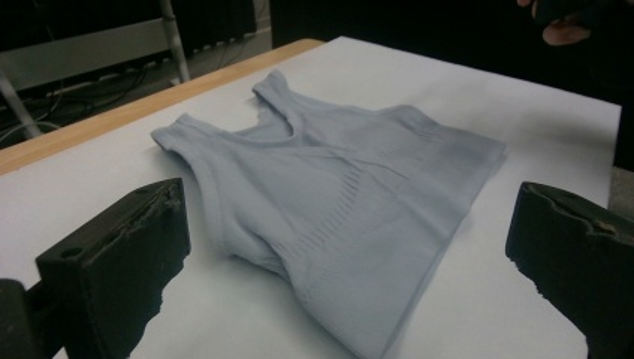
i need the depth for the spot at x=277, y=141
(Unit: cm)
33.9cm.

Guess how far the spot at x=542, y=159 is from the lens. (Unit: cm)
37.0cm.

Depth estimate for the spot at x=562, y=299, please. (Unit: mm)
72mm.

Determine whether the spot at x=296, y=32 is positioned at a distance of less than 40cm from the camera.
Nope.

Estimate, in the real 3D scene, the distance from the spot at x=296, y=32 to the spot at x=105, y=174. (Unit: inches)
29.1in.

